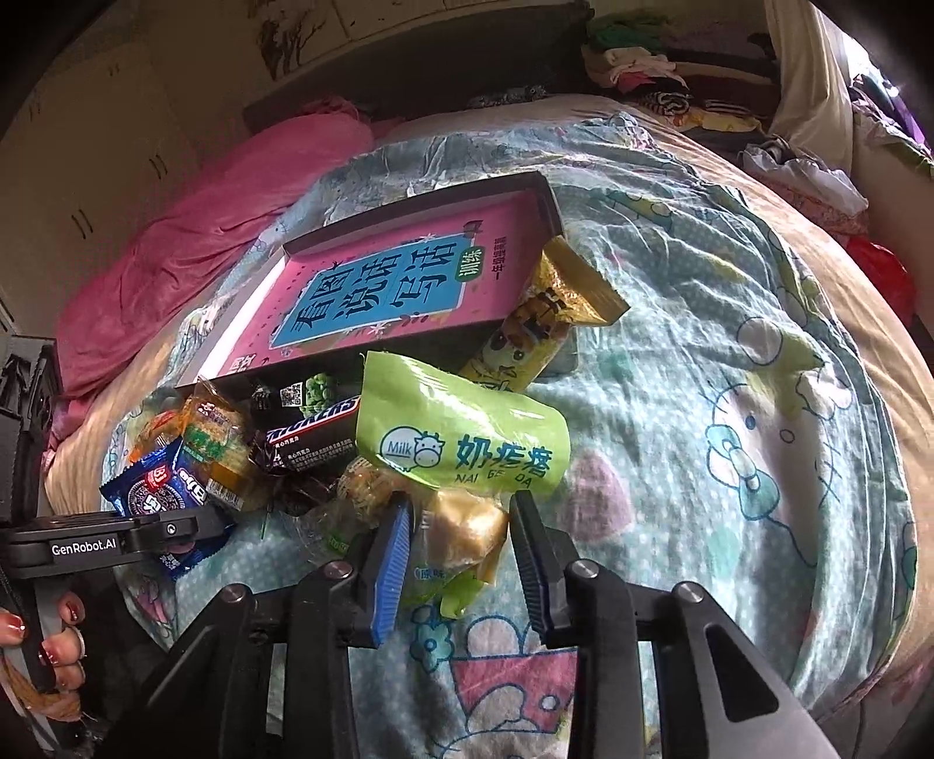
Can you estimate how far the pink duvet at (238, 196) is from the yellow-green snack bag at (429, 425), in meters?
About 0.836 m apart.
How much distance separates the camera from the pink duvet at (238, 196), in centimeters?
Looks like 58.1 cm.
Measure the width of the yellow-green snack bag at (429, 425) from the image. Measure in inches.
Something like 1.4 in.
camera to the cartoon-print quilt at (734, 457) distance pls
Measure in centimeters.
Close to 12.3 cm.
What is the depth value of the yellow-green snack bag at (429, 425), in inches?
Looks like 4.1 in.
